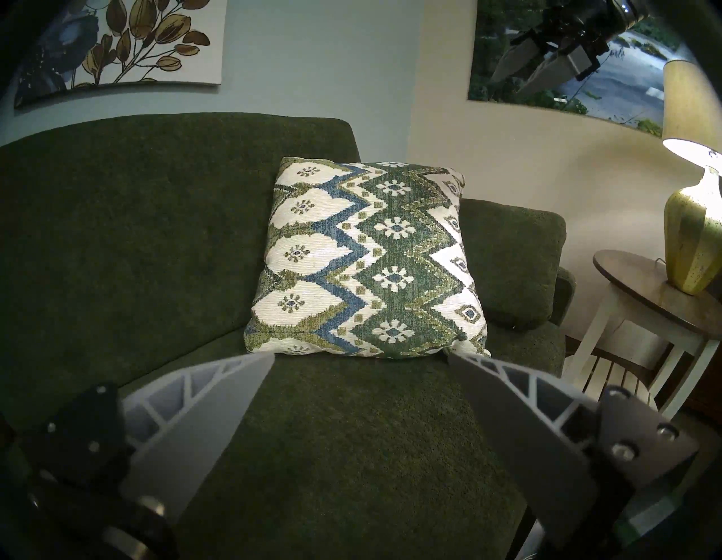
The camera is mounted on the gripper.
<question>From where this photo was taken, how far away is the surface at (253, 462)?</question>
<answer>29.9 cm or so.</answer>
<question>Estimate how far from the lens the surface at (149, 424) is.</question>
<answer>About 6.2 cm from the camera.</answer>
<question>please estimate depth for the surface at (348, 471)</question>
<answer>Estimated at 30.2 cm.</answer>
